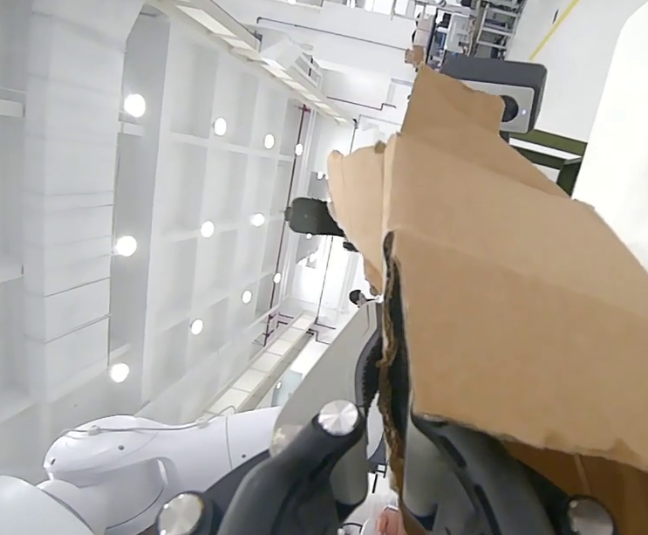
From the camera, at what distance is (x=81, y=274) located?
15.132 ft

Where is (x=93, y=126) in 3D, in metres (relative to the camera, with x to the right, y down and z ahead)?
(-2.199, -1.354, 4.508)

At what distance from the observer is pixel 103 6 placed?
428.5 cm

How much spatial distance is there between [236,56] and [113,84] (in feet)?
4.858

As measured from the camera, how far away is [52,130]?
4.186 metres

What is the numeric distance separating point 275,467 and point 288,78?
6055mm

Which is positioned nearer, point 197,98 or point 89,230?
point 89,230

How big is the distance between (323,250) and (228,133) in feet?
6.991

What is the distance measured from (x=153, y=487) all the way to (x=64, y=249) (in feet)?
14.905

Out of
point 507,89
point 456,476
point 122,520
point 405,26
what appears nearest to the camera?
point 456,476

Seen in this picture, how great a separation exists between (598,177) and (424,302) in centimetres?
51.2

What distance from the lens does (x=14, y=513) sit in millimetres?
354

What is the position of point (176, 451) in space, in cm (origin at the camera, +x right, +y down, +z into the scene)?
(-17.4, 21.7, 51.2)

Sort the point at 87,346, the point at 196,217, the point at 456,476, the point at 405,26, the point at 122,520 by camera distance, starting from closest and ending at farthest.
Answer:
the point at 456,476 → the point at 122,520 → the point at 405,26 → the point at 87,346 → the point at 196,217

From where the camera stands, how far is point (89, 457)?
1.595ft

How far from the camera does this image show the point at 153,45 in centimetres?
471.4

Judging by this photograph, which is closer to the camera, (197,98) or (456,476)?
(456,476)

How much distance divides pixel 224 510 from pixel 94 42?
17.089 ft

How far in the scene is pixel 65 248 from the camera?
4431 mm

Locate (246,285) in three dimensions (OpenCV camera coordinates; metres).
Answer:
(-1.160, 0.281, 6.763)

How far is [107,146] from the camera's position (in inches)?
183.00

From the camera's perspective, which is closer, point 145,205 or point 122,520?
point 122,520

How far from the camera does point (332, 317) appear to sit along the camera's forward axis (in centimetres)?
659.7
